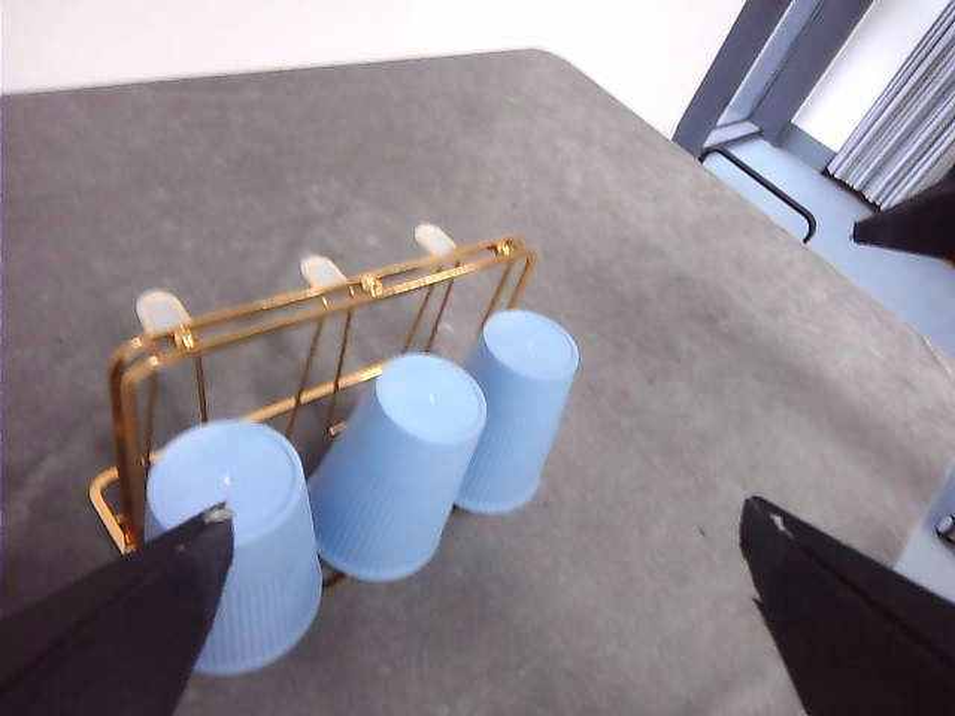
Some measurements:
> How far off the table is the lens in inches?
16 inches.
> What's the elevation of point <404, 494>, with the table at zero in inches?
4 inches.
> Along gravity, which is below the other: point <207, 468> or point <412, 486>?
Point <412, 486>.
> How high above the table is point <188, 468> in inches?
6 inches.
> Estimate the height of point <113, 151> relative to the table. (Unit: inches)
0 inches.
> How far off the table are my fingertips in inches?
11 inches.
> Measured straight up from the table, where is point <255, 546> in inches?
6 inches.
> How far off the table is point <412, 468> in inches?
5 inches.
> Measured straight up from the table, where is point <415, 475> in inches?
5 inches.
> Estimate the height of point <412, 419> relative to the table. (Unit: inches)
6 inches.
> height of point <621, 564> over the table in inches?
0 inches.
